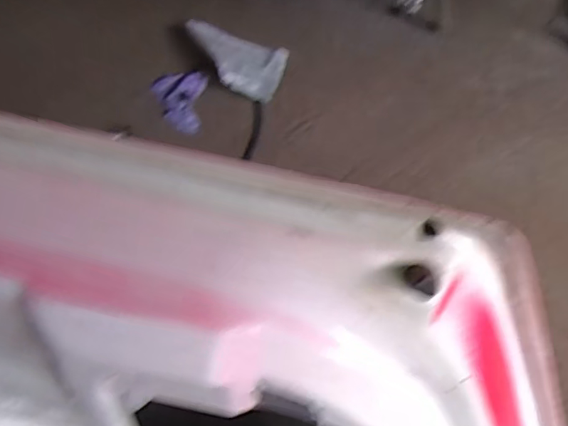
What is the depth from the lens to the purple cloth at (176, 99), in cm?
156.0
